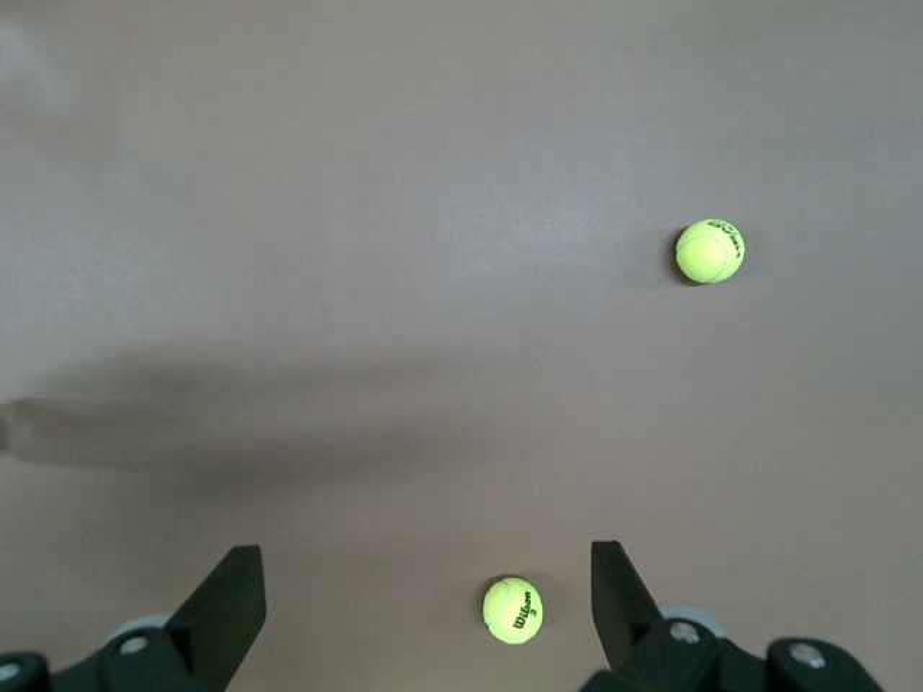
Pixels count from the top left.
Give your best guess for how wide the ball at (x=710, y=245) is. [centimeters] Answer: I'd estimate 6.5 centimeters.
